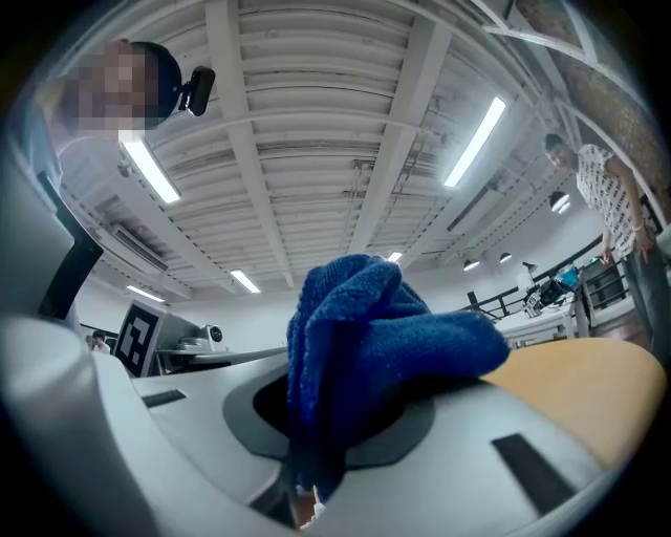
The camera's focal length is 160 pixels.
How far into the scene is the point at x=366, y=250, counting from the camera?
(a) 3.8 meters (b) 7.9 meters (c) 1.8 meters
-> (a)
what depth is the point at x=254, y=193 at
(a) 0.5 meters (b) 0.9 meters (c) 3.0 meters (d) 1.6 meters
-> (d)
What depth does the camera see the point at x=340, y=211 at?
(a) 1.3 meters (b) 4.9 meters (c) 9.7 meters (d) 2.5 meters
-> (d)
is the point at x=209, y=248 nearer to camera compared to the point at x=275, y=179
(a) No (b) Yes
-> (a)
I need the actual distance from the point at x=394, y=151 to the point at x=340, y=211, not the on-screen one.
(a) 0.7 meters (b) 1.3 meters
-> (b)
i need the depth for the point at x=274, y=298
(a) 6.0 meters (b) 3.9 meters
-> (b)
